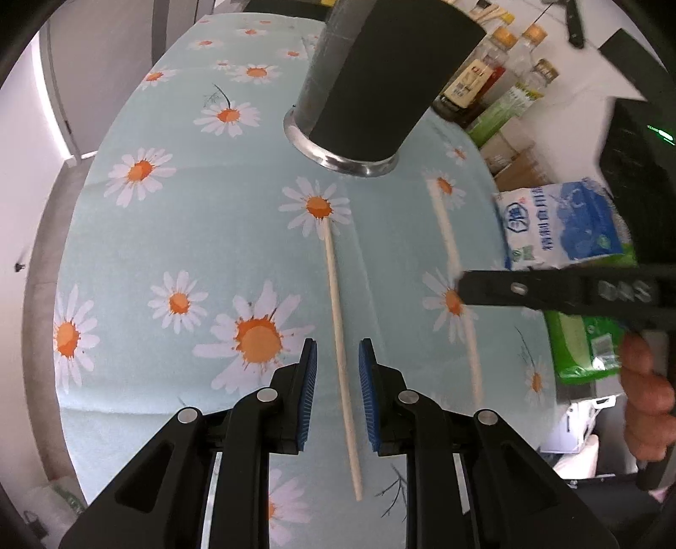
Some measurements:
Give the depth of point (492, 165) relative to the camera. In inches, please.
about 12.0 in
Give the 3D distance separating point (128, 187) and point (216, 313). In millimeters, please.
about 124 mm
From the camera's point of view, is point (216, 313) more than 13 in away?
no
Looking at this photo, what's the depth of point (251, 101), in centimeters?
about 20.7 cm
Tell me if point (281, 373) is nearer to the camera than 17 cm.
yes
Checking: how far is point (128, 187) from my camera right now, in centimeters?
about 13.8 cm
